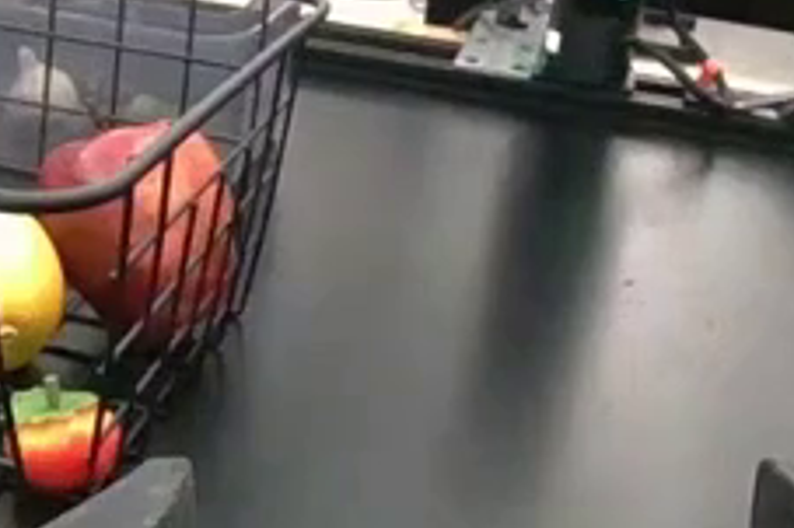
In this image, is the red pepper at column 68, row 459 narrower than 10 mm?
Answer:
No
